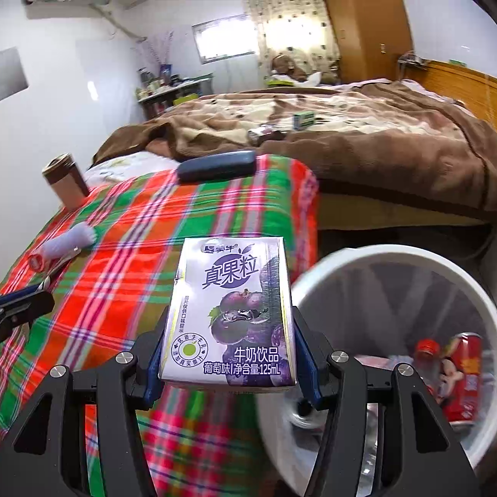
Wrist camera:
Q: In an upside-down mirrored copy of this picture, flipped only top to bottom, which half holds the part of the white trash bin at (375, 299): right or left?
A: right
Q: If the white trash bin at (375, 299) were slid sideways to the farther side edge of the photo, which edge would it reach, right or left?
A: left
